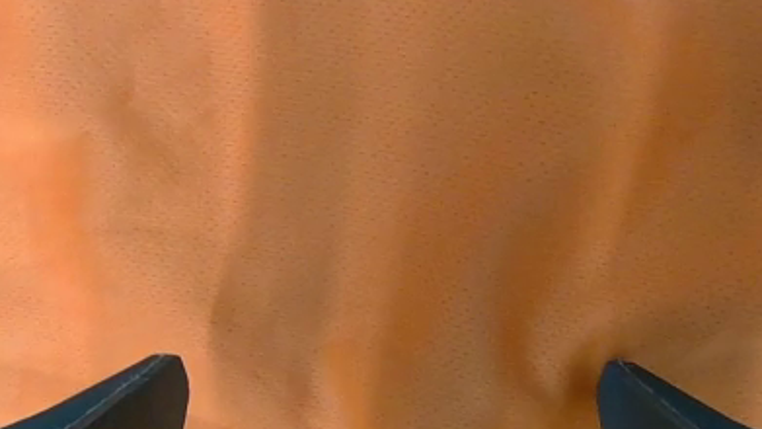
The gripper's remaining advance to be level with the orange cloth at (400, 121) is 4.0 centimeters.
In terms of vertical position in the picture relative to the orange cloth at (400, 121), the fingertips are further down.
